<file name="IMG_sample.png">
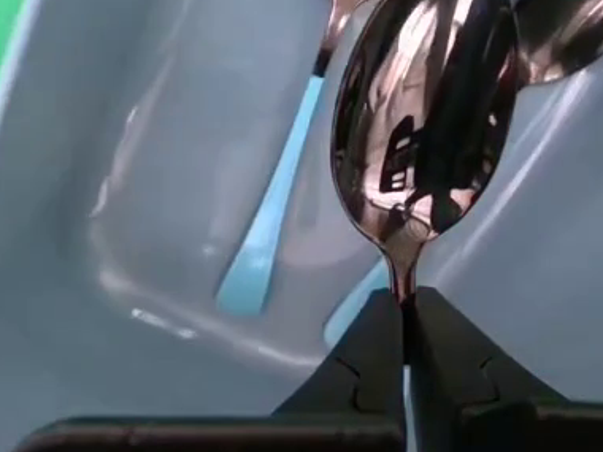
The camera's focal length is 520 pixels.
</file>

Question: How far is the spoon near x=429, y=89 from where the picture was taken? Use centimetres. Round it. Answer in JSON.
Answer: {"result_cm": 9}

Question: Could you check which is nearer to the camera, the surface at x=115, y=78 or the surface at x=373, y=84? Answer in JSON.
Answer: {"result": "surface at x=373, y=84"}

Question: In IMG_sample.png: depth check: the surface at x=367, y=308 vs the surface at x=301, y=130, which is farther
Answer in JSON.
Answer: {"result": "surface at x=301, y=130"}

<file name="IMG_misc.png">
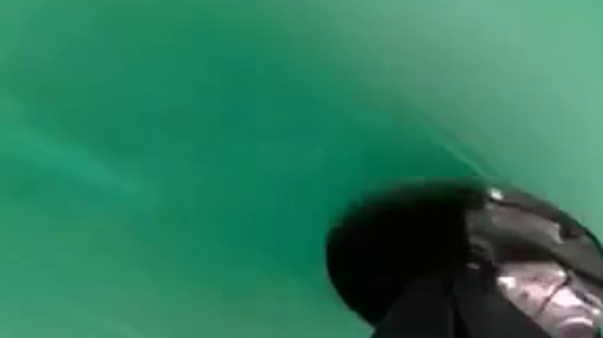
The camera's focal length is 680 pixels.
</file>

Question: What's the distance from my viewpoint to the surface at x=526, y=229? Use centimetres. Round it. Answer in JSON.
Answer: {"result_cm": 11}

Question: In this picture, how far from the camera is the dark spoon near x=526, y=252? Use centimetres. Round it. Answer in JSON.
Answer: {"result_cm": 11}

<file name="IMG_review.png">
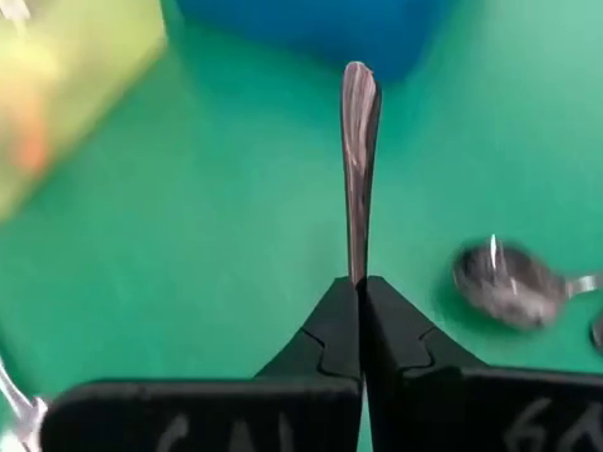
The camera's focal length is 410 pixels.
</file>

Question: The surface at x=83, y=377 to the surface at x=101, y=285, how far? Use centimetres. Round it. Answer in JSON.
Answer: {"result_cm": 4}

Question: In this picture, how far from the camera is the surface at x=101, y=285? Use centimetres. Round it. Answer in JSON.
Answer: {"result_cm": 19}

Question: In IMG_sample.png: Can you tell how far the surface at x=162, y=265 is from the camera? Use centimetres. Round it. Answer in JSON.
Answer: {"result_cm": 22}

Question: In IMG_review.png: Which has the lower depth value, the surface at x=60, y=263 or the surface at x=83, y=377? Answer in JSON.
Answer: {"result": "surface at x=83, y=377"}

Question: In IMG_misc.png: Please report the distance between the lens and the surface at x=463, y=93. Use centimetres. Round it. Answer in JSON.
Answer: {"result_cm": 11}

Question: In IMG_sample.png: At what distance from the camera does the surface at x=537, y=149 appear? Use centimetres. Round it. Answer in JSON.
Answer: {"result_cm": 19}

